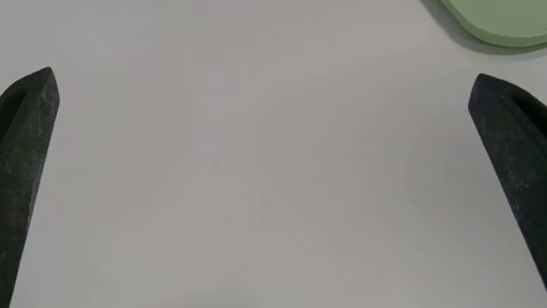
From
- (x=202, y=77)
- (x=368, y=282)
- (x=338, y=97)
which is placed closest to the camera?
(x=368, y=282)

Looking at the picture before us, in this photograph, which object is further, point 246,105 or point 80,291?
point 246,105

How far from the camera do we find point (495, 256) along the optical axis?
0.28m

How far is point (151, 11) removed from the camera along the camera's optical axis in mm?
440

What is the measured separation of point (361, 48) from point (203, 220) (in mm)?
163

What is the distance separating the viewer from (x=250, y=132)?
1.123 ft

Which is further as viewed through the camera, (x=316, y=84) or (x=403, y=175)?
(x=316, y=84)

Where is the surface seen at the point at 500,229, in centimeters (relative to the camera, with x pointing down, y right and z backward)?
(3.6, 10.9, -28.3)

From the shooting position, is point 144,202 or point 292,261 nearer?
point 292,261

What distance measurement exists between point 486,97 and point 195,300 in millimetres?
194

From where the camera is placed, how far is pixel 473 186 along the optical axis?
11.84 inches

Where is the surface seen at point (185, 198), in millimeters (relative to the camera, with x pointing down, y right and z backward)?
(25, -51, -316)

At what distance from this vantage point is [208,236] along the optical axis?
299mm

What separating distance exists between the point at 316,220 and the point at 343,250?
0.02 metres

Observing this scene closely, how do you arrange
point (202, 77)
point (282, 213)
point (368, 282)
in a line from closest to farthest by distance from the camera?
point (368, 282)
point (282, 213)
point (202, 77)

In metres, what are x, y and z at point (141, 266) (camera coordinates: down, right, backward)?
(0.058, -0.070, -0.292)

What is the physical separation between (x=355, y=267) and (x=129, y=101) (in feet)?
0.62

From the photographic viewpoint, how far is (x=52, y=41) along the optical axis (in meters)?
0.43

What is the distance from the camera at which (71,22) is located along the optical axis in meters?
0.44

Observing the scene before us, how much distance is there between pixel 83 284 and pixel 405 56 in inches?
9.49

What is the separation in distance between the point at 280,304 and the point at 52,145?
0.617 ft

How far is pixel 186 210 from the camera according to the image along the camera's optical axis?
311mm

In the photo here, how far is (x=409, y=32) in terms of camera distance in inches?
15.09
